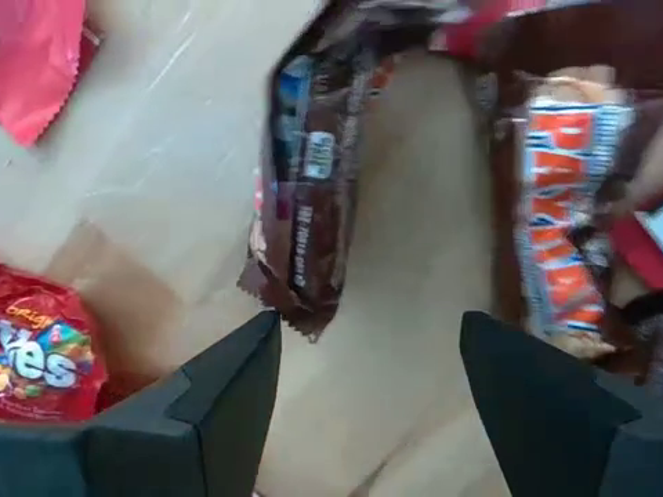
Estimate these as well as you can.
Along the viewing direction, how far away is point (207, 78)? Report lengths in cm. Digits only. 12.4
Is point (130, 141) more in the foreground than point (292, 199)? no
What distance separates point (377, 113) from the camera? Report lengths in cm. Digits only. 12.2
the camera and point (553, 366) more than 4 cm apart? yes
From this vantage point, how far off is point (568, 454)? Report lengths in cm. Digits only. 6.6
